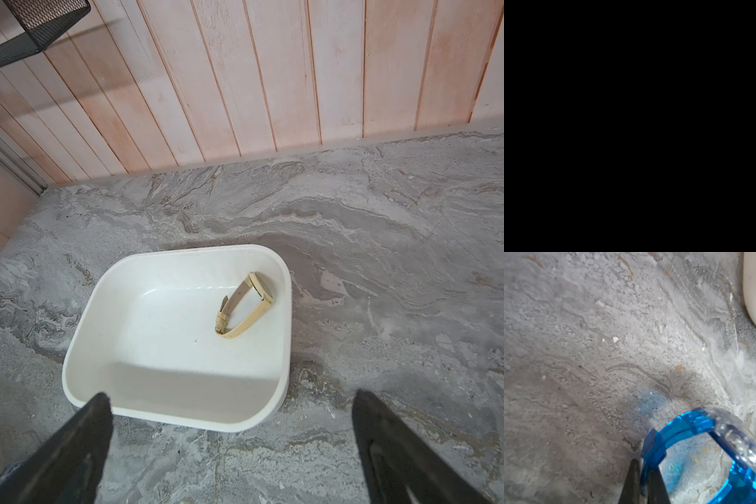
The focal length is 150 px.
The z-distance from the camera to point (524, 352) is 0.084 metres.
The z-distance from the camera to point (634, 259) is 0.100 metres.
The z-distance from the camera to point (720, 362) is 0.119 metres.
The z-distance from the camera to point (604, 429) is 0.094 metres.
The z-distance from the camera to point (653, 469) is 0.080 metres.
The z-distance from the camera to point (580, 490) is 0.091 metres.
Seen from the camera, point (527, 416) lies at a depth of 0.084 metres.
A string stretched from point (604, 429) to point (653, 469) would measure 0.036 metres.
